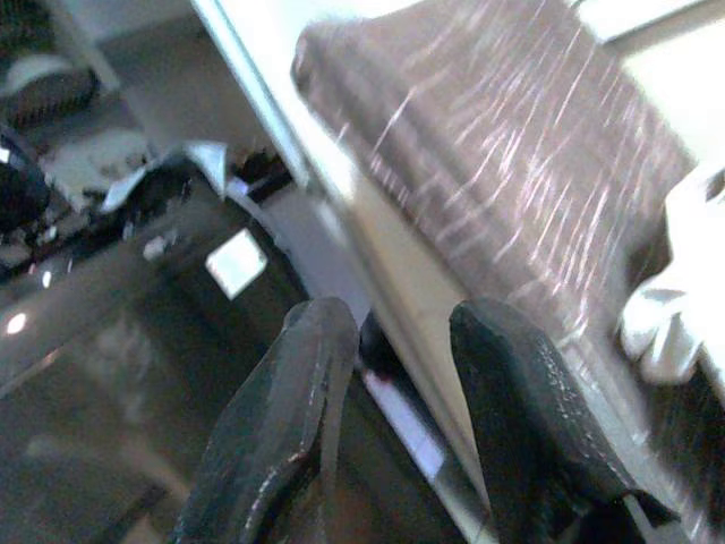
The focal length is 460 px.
Between the surface at (666,413) and the surface at (510,387), the nearer to the camera turns out to be the surface at (510,387).
The surface at (561,375) appears at a camera distance of 67mm.
In the comparison between the surface at (542,86) and the surface at (688,188), the closer to the camera is the surface at (688,188).
From the viewpoint of this photo, the surface at (310,363) is 70mm away.
The camera is separated from the surface at (352,53) by 281mm.
